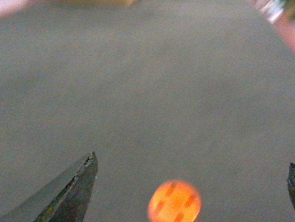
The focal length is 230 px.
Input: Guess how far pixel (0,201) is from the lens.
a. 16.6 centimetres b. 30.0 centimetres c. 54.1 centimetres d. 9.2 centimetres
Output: b. 30.0 centimetres
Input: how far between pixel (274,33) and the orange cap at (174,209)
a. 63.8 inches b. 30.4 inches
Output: b. 30.4 inches
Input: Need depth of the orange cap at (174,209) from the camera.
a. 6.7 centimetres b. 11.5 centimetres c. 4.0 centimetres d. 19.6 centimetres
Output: d. 19.6 centimetres
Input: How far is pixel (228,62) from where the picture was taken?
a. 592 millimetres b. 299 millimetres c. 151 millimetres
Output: a. 592 millimetres
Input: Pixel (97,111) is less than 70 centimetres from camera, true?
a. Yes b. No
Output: a. Yes
